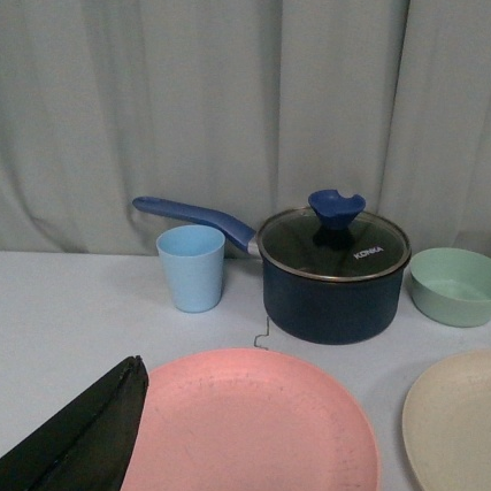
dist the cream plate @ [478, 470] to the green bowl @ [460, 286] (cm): 28.2
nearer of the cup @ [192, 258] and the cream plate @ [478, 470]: cream plate
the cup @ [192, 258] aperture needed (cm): 6.5
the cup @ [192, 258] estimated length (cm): 10.3
